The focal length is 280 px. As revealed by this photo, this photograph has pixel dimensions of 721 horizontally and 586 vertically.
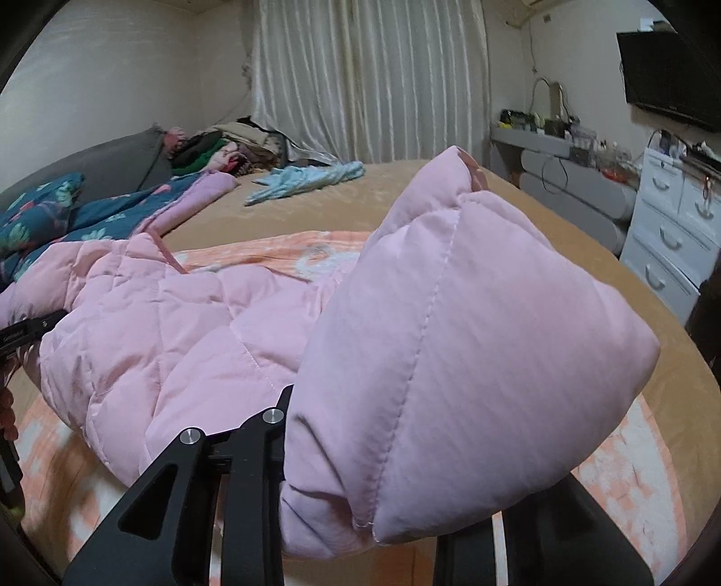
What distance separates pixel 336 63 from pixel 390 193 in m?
2.018

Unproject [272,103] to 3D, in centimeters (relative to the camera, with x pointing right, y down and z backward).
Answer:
(-80.9, -181.8, -206.6)

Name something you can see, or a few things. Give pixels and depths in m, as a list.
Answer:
- light blue garment (307, 178): 1.017 m
- curtain (370, 81): 1.959 m

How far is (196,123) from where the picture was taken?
82.09 inches

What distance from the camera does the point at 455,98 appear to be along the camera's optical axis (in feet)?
6.466

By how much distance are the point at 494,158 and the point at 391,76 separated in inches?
50.10

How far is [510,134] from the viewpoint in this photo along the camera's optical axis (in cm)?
181.9

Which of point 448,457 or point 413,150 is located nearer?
point 448,457

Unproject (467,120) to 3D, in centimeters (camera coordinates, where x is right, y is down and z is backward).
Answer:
(102.7, -165.4, -208.7)

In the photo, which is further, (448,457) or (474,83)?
(474,83)

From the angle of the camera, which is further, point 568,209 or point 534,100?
point 534,100

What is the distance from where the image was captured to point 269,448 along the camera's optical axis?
0.066 metres

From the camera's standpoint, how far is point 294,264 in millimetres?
516

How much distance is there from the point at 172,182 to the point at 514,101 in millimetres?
2975

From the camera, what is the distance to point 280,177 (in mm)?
1062

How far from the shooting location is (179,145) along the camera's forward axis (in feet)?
5.193

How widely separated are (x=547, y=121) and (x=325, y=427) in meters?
2.578

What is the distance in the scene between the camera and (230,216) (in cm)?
88.5
